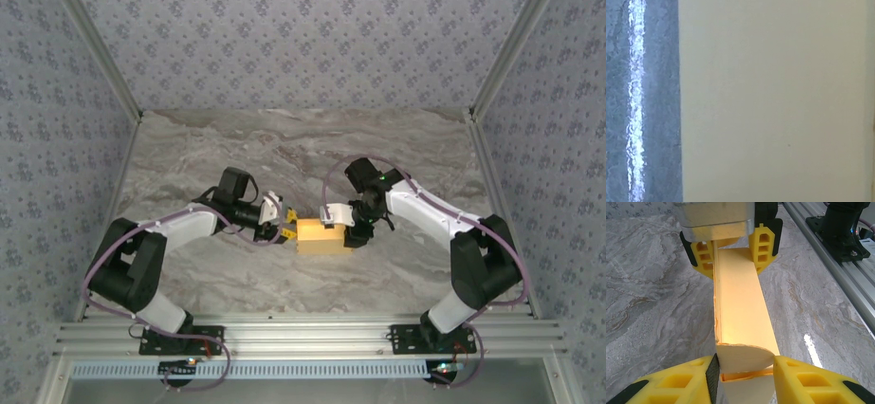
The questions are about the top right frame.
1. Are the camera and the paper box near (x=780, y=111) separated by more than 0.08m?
nope
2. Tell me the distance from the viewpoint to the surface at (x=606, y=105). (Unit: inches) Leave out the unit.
7.0
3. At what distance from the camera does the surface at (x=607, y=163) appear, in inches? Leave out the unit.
7.0
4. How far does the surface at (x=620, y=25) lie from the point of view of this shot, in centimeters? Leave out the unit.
17.5
